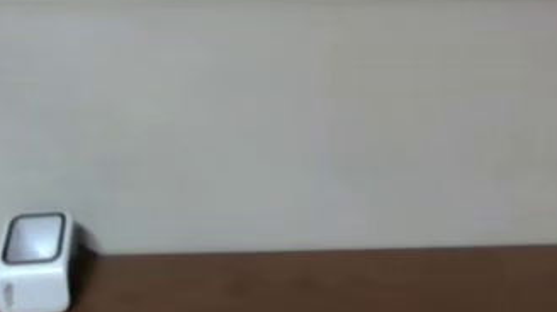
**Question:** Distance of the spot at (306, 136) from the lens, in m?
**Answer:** 0.742 m

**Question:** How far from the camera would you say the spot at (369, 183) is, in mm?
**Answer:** 777 mm

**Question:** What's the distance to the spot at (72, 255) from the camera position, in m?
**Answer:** 0.717 m

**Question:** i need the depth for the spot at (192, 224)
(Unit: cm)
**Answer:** 78.1 cm

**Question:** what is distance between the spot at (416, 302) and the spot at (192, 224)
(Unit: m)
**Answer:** 0.321 m

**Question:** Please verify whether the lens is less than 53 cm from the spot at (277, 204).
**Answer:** no

